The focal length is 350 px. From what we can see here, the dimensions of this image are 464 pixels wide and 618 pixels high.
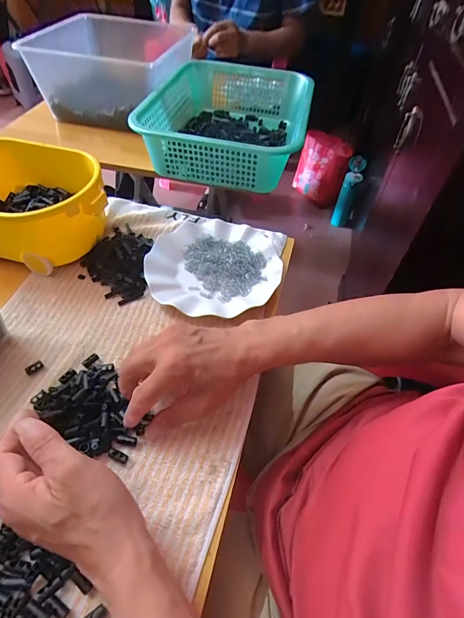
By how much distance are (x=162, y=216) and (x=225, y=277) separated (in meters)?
0.176

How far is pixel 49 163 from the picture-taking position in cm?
52.0

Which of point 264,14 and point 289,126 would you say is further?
point 264,14

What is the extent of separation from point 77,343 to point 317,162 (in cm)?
132.9

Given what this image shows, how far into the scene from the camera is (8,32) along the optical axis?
184.6 cm

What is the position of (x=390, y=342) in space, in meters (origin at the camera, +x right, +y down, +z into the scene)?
(0.164, 0.035, 0.360)

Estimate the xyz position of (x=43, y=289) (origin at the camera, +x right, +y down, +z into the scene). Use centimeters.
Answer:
(-25.2, -2.7, 46.7)

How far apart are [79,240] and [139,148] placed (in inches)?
15.00

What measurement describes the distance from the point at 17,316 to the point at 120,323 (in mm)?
126

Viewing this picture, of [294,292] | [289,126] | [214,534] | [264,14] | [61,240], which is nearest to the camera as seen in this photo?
[214,534]

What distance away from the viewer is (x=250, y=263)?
0.491m

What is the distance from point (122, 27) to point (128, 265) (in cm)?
77.7

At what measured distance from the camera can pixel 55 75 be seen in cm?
77.9

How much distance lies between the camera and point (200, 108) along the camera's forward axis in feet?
2.672

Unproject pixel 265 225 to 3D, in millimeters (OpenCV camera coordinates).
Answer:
(139, -349, 1450)

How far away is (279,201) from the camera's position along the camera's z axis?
150.4 cm

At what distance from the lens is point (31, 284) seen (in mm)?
469

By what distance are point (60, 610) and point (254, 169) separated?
0.593 m

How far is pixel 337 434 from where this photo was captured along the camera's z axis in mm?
372

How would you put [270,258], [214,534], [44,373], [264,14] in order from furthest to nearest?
[264,14], [270,258], [44,373], [214,534]

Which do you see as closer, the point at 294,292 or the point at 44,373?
the point at 44,373

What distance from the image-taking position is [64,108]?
756 mm
